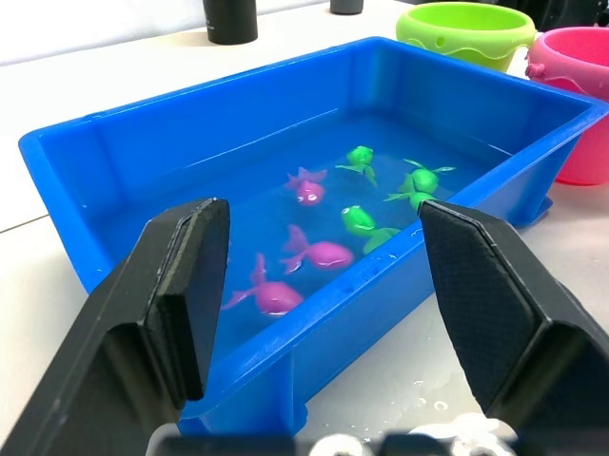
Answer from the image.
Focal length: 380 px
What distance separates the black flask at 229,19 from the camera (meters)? 0.571 m
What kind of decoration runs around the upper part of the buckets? A wavy, scalloped raised edge
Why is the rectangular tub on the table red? The rectangular tub is actually blue, not red.
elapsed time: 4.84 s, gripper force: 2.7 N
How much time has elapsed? 4.84 s
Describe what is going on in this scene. A blue plastic tub sits on a pale tabletop with small pink and green toy fish in shallow water. A lime green bucket and a pink bucket stand behind it to the right, and dark cylindrical objects are at the back. Two black gripper fingers reach in from the bottom of the view.
